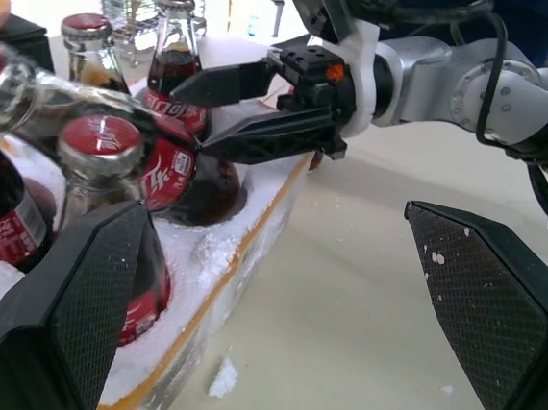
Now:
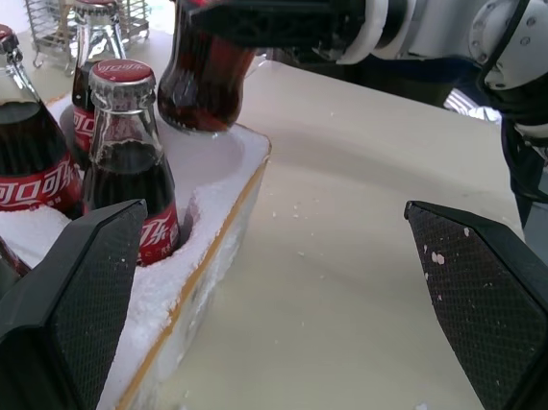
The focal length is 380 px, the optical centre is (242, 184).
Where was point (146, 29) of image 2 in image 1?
[204, 27]
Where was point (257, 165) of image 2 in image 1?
hidden
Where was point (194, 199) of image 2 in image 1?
[250, 172]
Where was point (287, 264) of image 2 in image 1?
[328, 248]
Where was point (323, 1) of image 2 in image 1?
moved
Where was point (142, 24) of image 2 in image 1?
[201, 22]
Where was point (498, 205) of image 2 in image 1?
[546, 212]
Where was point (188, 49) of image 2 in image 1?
moved
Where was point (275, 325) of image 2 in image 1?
[313, 300]
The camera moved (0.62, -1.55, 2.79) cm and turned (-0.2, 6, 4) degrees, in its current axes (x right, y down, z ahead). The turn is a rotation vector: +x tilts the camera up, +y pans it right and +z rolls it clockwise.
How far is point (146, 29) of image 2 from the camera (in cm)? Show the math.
Same point in image 1: (204, 27)
Lens distortion: small
Without the rotation = (204, 27) rotated by (0.2, -6, -4) degrees = (152, 27)
Parallax in x = 152 − 146 = 6 px, too small to triangulate
Depth ≈ 69.6 cm
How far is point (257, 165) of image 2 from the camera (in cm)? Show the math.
Same point in image 1: hidden, so can't triangulate
Depth ≈ 25.9 cm
